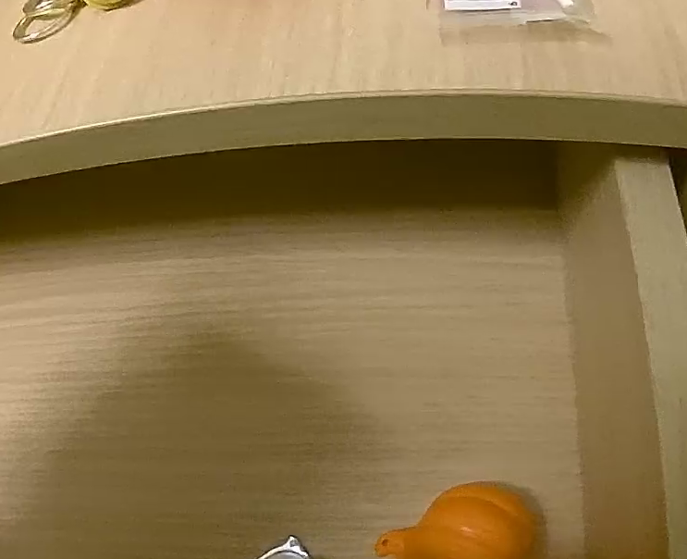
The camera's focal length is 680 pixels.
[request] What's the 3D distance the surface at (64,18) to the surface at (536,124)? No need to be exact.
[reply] Straight line: 0.18 m.
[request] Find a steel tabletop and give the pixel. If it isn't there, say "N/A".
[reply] N/A
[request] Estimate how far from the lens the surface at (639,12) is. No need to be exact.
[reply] Maybe 0.21 m.
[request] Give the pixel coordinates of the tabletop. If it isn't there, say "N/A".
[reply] (271,53)
